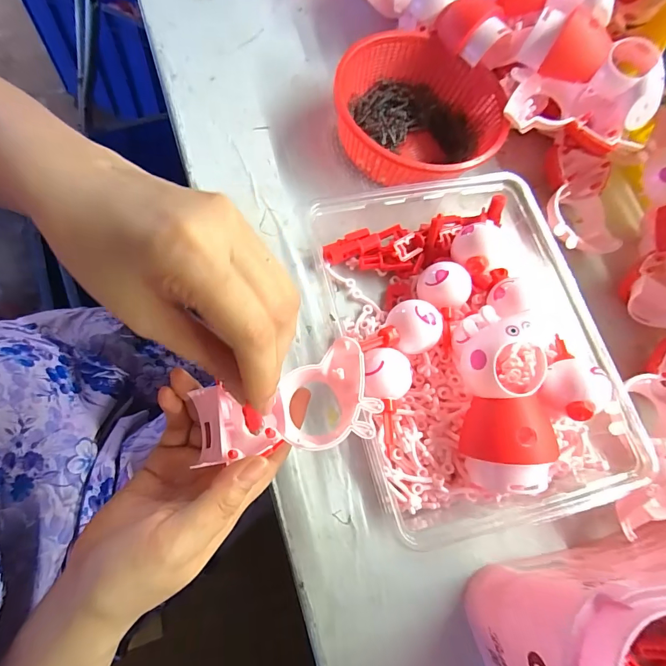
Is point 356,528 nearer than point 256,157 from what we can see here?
Yes

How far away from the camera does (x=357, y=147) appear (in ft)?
1.014

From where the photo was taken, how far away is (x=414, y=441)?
0.246 metres

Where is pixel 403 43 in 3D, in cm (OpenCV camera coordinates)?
(5.4, -23.7, 34.6)

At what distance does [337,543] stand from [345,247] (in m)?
0.200

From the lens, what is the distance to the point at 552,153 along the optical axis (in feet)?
1.162

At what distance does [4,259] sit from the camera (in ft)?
2.649

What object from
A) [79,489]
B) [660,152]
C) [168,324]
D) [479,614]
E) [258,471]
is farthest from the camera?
[660,152]

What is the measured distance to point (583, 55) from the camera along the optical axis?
31.0cm

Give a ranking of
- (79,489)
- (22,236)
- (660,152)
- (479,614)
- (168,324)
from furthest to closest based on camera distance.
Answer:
(22,236), (660,152), (79,489), (479,614), (168,324)

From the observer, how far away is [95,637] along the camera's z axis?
168 mm

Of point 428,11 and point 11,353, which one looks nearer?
point 11,353

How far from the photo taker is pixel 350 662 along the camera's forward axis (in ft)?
0.721

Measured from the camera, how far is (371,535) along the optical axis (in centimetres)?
24.5

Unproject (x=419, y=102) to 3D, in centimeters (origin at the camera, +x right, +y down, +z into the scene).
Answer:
(7.2, -20.0, 36.6)

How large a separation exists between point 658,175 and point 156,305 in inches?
15.12

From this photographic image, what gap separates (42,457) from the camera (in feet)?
0.933

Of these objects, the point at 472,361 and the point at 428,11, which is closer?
the point at 472,361

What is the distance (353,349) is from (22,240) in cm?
97.9

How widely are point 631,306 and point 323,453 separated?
0.265 m

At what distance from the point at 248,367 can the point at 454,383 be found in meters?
0.163

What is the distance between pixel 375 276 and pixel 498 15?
0.233 meters

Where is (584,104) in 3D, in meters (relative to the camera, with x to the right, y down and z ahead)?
(0.186, -0.171, 0.333)
